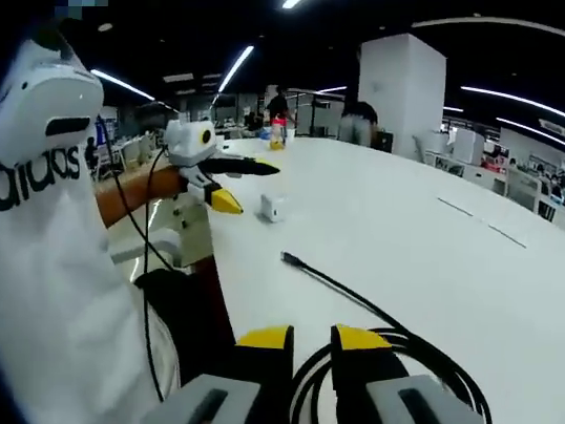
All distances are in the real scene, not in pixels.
**Point (235, 219) from point (246, 92), distance?**
6.849 m.

**Point (224, 77) from point (295, 363), distance?**
7.116 m.

**Point (174, 126) from point (128, 206), distance?**
0.156 m.

**Does point (424, 199) lie farther from the camera than point (235, 219)?**
Yes.

